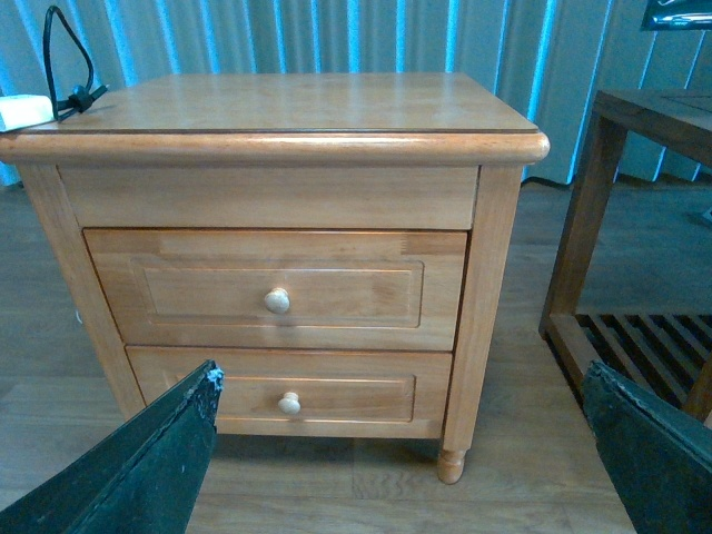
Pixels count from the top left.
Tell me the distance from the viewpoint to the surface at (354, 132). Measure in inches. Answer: 14.3 inches
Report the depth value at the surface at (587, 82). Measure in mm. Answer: 1449 millimetres
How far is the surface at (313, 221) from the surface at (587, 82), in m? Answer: 1.436 metres
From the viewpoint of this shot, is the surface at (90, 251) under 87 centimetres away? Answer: yes
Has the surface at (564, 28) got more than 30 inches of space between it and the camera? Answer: yes
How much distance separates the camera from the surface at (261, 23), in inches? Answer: 52.3 inches
